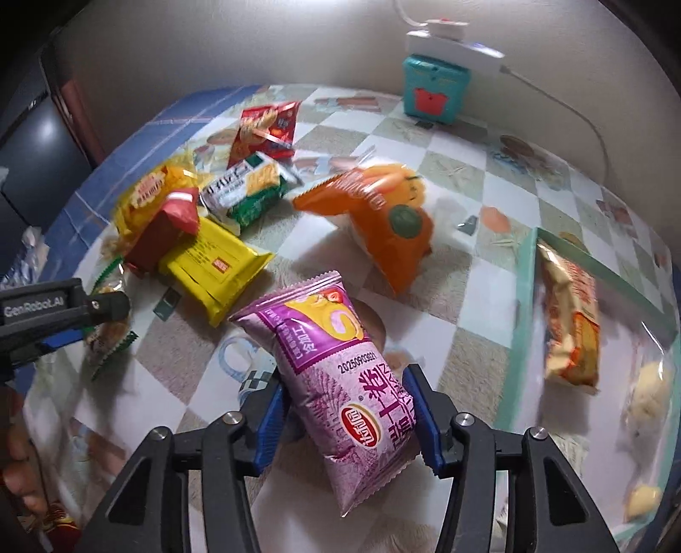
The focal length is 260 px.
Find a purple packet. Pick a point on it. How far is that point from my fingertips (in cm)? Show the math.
Where the fingertips would meet: at (347, 371), depth ≈ 12.9 cm
Purple packet: at (341, 374), depth ≈ 9.2 cm
Ahead = object depth - fingertip depth = 9.2 - 12.9 = -3.7 cm
Right of the fingertips ≈ -0.2 cm
Down from the fingertips ≈ -0.9 cm
Distance = √(ahead² + right² + down²) = √((-3.7)² + (-0.2)² + (-0.9)²) = 3.8 cm
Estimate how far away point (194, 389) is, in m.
0.142
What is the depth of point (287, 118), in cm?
22.9
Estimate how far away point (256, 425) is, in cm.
7.4
